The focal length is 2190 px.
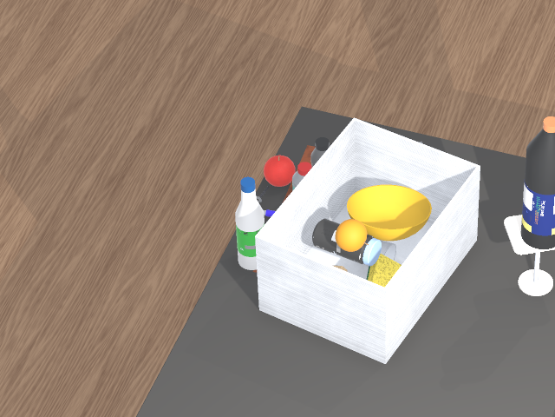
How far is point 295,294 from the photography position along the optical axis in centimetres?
444.3

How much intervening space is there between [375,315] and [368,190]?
362 mm

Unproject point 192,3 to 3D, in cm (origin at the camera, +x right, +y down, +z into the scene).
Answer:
(-24.9, -60.1, 644.3)

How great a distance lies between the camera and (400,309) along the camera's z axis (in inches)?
172.80

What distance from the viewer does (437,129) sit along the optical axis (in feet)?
19.78

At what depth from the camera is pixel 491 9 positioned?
6.38 meters

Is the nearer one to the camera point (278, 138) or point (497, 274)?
point (497, 274)

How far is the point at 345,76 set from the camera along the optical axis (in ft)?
20.32

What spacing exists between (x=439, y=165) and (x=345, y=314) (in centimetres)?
40.3

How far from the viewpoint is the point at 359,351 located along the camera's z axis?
14.597ft

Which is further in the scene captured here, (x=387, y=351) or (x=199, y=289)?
(x=199, y=289)

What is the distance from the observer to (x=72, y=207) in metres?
5.86

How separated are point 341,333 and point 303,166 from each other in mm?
422

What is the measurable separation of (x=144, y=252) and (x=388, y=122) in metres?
0.81

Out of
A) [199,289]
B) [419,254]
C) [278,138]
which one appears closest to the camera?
[419,254]

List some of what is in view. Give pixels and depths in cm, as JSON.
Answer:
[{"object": "bowl", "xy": [389, 211], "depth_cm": 461.1}]

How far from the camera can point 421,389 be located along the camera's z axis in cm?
438.0

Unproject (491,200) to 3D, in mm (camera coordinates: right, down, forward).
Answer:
(464, -18, 4750)
